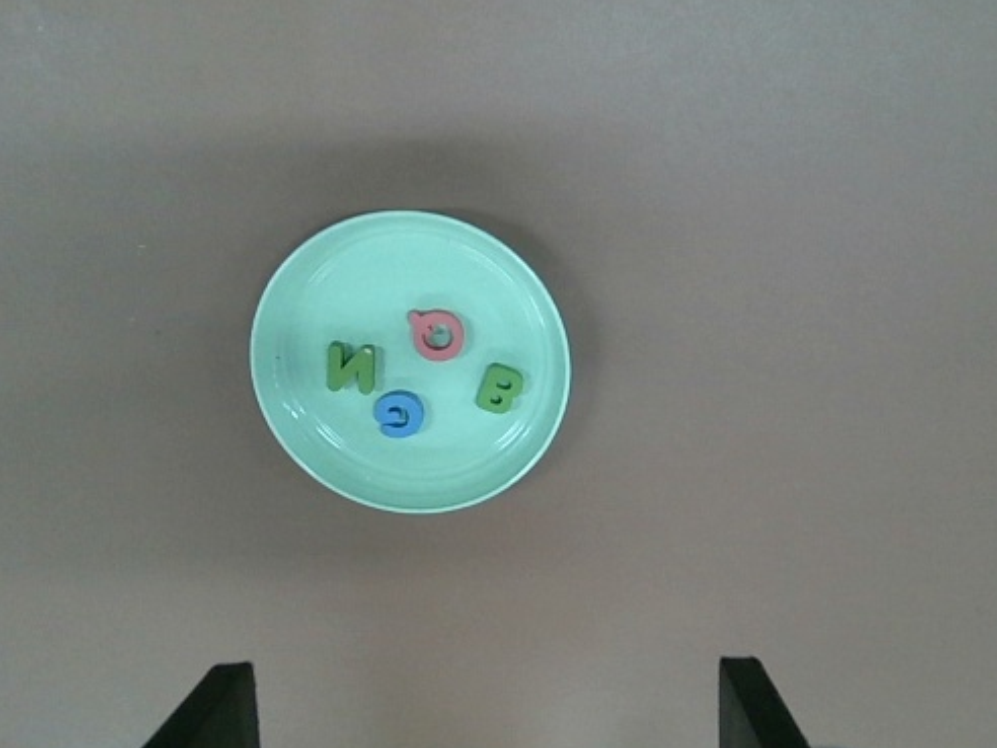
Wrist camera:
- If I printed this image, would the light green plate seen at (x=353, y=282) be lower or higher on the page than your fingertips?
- Higher
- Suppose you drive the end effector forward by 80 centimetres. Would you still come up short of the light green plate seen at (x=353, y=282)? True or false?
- False
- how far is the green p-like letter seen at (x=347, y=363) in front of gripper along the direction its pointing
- Approximately 34.6 centimetres
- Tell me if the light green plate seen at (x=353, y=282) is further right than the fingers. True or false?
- False
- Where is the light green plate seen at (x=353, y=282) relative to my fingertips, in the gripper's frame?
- Left: 10.1 centimetres, up: 8.7 centimetres and forward: 33.7 centimetres
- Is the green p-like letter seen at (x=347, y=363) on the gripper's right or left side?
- Left
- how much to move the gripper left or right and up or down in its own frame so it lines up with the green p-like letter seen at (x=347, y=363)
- Left: 10.9 centimetres and up: 3.6 centimetres
